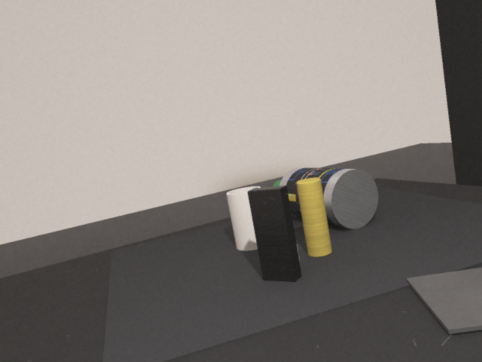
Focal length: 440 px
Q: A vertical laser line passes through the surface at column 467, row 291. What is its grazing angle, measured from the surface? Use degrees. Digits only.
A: 90
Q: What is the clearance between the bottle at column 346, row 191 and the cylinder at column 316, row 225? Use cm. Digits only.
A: 5
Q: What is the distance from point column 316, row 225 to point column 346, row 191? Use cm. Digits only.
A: 9
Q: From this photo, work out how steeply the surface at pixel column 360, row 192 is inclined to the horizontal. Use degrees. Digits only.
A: 90
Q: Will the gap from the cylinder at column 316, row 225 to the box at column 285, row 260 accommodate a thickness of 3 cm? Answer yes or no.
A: yes
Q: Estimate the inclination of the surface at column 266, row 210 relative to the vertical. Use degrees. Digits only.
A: 0
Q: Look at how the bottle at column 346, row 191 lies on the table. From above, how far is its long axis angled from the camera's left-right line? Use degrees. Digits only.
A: 64
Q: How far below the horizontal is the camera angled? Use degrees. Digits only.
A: 8
